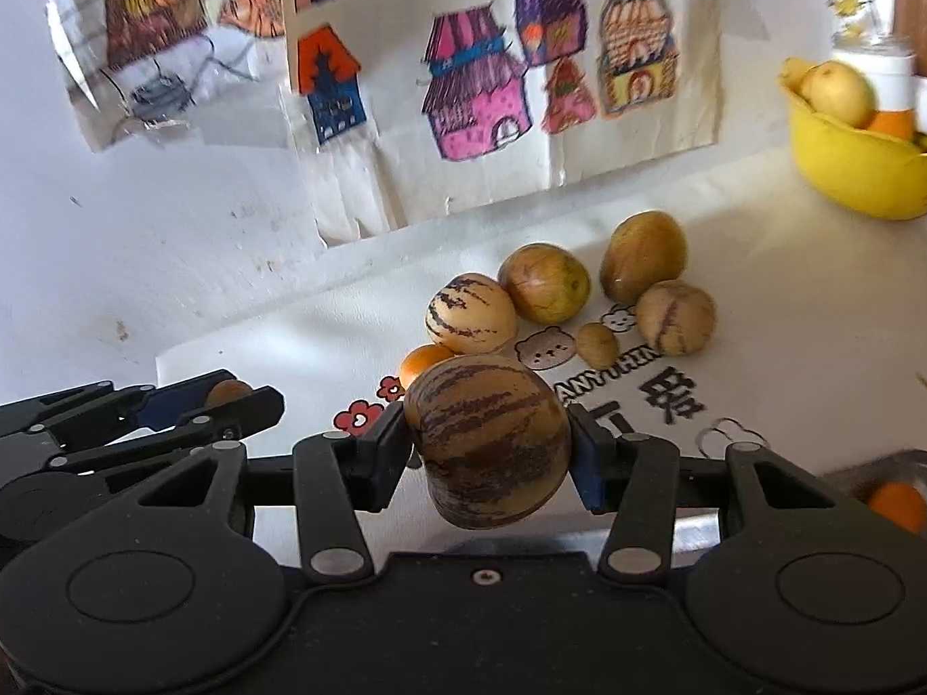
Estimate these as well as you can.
Which has fewer pixel columns between it and the image's right edge: the striped melon-like fruit seen at x=490, y=427 or the orange seen at x=896, y=501?
The orange

If the wrist turned the camera away from the yellow bowl seen at x=874, y=174, would it be turning right or left?
Left

If a cord tied at the lens exactly reached the striped melon-like fruit seen at x=490, y=427, would it be too short for the orange seen at x=896, y=501?
Yes

Switching sharp focus from the orange seen at x=896, y=501 to the striped melon-like fruit seen at x=490, y=427, should the focus distance move nearer or farther?
Nearer

